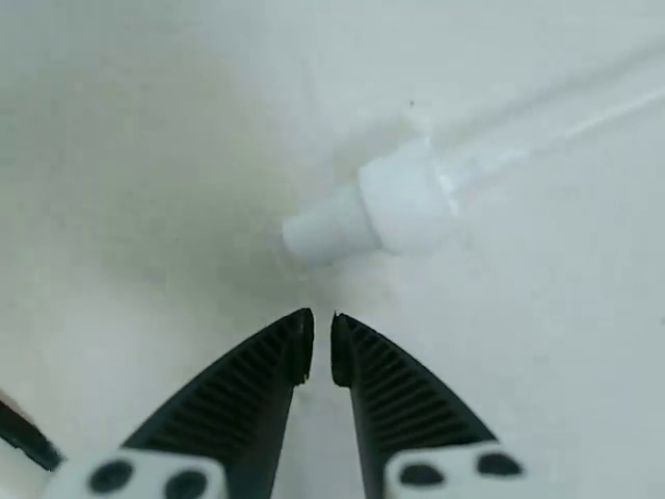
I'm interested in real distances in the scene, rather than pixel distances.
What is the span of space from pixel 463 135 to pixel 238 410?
0.338 ft

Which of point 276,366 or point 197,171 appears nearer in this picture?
point 276,366

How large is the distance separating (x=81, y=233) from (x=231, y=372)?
0.310 ft

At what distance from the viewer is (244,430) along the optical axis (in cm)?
8.8

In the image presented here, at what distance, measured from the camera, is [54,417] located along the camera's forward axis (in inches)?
7.53

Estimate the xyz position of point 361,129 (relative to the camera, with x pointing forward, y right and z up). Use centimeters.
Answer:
(14.7, 0.6, 3.8)

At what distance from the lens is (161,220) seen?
0.16 m

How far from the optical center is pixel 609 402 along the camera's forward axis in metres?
0.17

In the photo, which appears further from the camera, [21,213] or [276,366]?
[21,213]

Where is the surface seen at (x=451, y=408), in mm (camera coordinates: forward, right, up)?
(94, 22, -32)

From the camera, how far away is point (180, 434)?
0.279 ft

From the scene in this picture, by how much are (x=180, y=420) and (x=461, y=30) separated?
0.12 meters

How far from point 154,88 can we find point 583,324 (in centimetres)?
16.1

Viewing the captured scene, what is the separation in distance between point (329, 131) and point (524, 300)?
0.09m

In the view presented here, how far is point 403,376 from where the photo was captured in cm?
10.5

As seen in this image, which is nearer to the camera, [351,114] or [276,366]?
[276,366]

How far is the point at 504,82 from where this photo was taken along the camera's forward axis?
5.47 inches

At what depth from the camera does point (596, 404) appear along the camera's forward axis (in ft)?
0.57

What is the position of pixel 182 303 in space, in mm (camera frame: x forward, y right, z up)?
(170, -58, -19)

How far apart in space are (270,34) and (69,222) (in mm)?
94

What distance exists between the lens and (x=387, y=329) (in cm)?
16.9
